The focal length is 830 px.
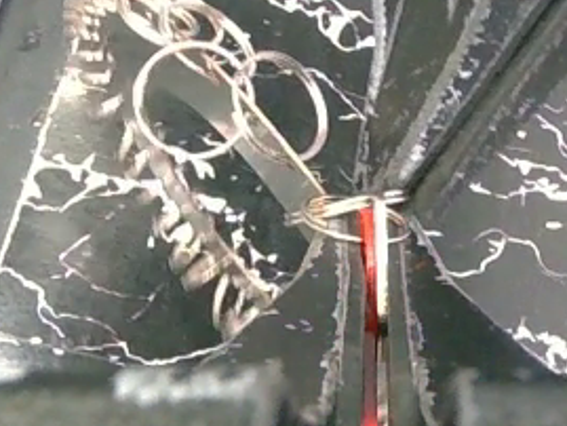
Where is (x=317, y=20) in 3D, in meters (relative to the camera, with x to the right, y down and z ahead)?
(0.019, -0.109, 0.462)

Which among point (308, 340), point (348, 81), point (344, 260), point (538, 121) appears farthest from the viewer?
point (538, 121)

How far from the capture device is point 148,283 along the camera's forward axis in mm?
420

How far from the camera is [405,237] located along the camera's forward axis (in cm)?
12.6

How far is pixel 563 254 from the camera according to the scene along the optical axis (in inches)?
19.15

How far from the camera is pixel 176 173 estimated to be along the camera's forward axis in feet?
1.413

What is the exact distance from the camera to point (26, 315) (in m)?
0.405

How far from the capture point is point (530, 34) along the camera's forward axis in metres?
0.126

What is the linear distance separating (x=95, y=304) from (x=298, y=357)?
341mm

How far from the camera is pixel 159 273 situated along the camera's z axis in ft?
1.387

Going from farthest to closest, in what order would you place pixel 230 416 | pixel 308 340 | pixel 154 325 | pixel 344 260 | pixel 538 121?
pixel 538 121
pixel 154 325
pixel 344 260
pixel 308 340
pixel 230 416

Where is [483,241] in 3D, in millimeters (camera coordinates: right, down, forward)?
(116, 16, 473)

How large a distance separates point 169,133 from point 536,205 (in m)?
0.220

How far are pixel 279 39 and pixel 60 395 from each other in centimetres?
43.1

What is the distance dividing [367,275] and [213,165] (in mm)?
329

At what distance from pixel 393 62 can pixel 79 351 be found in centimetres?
30.2

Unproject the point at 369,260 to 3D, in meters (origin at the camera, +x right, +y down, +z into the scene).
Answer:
(0.012, 0.007, 0.118)

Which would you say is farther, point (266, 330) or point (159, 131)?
point (159, 131)

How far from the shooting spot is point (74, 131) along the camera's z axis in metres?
0.420

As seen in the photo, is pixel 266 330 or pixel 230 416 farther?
pixel 266 330

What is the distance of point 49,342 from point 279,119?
0.158 m

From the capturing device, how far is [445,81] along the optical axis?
0.129 meters

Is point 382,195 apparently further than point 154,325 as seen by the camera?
No
